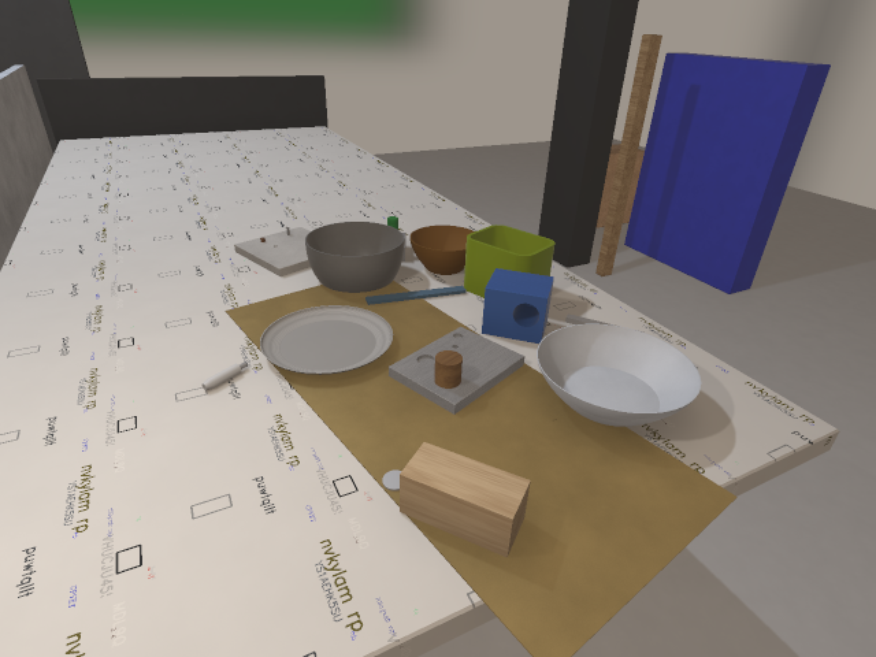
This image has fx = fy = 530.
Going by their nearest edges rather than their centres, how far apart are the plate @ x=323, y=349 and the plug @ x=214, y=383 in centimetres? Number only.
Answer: 1.9
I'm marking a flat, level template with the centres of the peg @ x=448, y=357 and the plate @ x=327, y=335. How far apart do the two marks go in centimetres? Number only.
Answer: 15.8
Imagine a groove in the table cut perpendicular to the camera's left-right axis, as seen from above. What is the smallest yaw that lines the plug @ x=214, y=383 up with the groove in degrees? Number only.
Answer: 33
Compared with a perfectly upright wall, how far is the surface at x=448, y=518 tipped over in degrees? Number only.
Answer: 0
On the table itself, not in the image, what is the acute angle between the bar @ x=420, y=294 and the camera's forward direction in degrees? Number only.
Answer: 71
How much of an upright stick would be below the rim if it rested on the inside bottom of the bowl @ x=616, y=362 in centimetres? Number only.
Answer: 3.8
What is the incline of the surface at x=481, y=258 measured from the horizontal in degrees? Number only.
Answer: 90
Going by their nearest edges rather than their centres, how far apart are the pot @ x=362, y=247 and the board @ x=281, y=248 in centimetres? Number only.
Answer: 1.3
